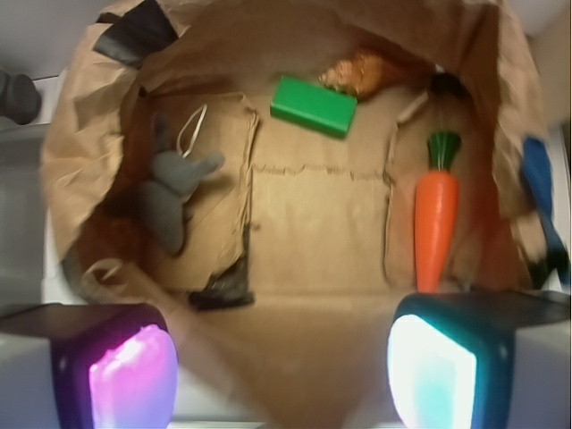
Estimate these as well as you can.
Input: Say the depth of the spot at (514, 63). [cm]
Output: 12.6
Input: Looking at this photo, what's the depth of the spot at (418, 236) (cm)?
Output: 21.3
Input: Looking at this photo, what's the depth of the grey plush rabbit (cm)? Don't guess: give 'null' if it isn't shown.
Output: 19.9
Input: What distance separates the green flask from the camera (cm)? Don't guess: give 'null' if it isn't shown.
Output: null
